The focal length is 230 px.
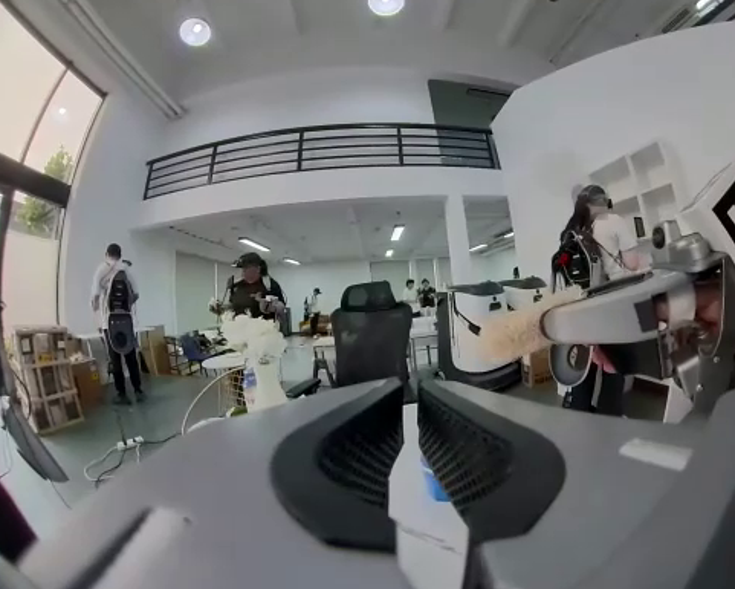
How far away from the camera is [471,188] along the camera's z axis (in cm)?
280.2

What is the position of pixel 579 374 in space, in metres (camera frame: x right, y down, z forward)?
(1.128, 0.478, 0.923)

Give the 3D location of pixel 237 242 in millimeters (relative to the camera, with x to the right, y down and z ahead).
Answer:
(-3079, -1150, 5099)

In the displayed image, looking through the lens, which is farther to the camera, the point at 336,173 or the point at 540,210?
the point at 336,173

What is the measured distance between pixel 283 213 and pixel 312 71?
258.2cm

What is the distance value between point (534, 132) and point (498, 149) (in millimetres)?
903

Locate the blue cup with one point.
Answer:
(434,484)

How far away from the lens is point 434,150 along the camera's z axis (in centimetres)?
298.7

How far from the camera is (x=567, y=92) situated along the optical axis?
122.7 cm

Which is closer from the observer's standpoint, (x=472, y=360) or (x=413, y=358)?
(x=472, y=360)

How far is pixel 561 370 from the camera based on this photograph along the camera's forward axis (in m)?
1.019

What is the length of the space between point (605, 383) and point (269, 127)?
4900mm

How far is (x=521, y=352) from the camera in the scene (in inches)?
5.78

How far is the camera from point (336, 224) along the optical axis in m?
4.304

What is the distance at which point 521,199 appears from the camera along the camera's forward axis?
8.006 feet

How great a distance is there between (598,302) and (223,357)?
6.837ft

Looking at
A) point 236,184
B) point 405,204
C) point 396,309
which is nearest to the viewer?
point 396,309

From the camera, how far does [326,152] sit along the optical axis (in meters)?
3.020
